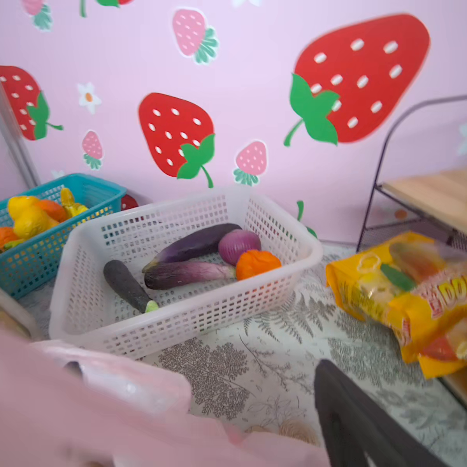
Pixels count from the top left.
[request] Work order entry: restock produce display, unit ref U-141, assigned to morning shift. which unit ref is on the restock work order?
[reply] U-141
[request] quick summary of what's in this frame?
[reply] Baskets of produce and a yellow package sit on a leaf-patterned surface in front of a pink wall with strawberry pictures.
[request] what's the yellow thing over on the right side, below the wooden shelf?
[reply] It's a shiny yellow plastic package with pictures and lettering on it.
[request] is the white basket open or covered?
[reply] Open, no lid
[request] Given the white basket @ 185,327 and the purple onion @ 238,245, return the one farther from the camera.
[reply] the purple onion
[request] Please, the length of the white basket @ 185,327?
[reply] 34.9 centimeters
